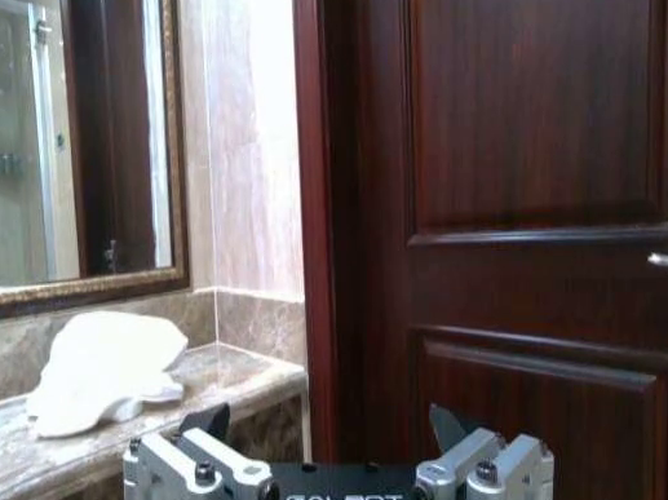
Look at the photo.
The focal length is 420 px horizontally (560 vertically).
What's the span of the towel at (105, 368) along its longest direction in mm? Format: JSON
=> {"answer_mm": 276}
